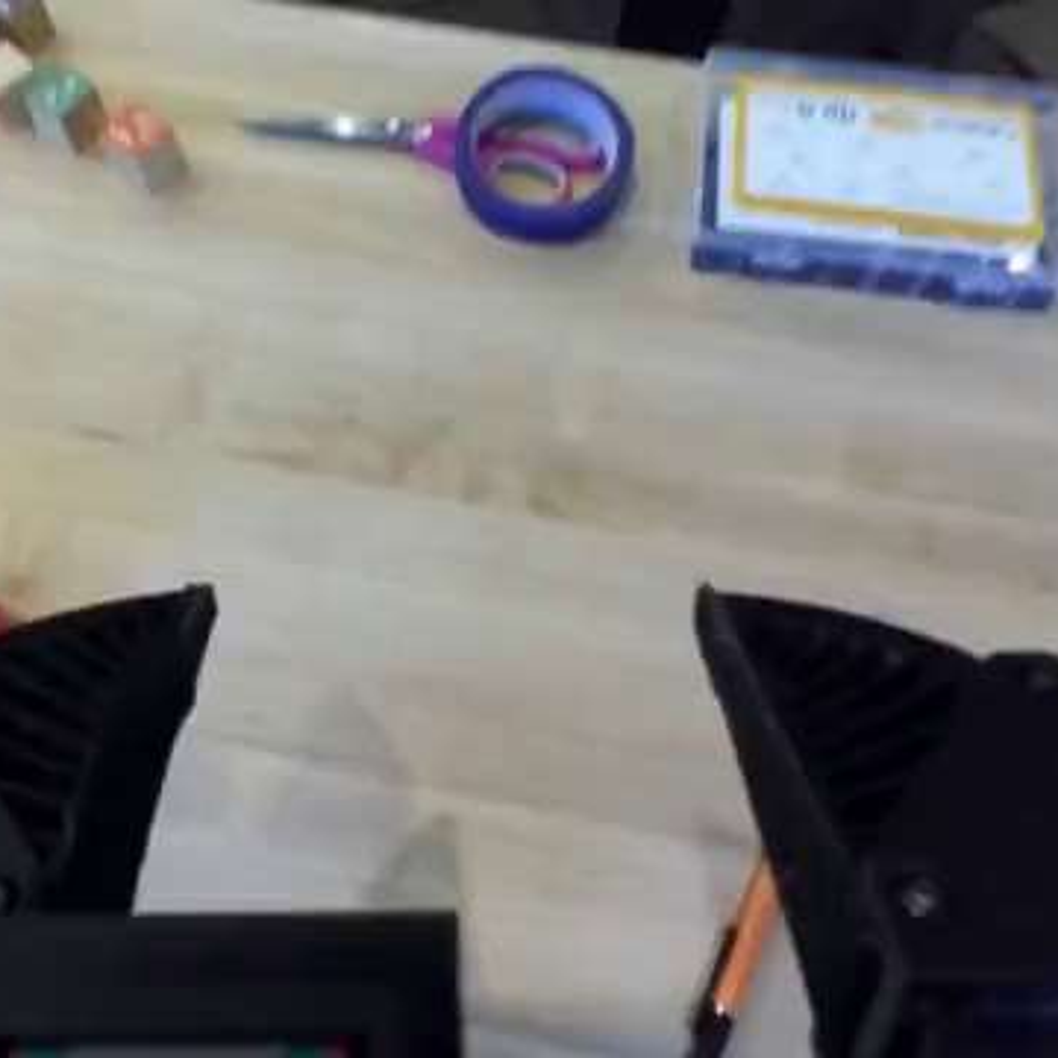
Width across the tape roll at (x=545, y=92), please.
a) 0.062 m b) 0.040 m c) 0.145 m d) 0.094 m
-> d
